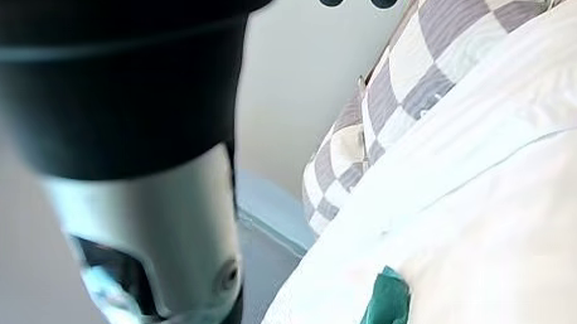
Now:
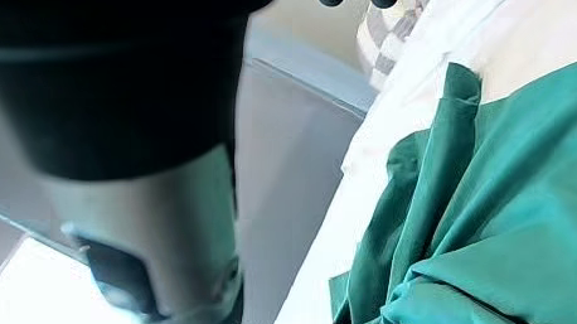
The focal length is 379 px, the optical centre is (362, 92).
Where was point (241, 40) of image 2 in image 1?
on the gripper
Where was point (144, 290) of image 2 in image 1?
on the gripper
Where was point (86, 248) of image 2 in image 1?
on the gripper
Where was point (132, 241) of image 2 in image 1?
on the gripper
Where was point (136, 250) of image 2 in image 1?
on the gripper
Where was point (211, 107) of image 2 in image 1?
on the gripper
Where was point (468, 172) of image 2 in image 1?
out of view
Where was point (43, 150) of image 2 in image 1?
on the gripper
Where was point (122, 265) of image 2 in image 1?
on the gripper
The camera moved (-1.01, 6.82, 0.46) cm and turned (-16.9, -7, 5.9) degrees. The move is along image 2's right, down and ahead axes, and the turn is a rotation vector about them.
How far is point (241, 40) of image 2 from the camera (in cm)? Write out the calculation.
In image 1: it moves with the camera, so can't triangulate
Depth by eye ≈ 6.3 cm
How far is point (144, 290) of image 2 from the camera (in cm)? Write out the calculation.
In image 1: it moves with the camera, so can't triangulate
Depth by eye ≈ 6.6 cm
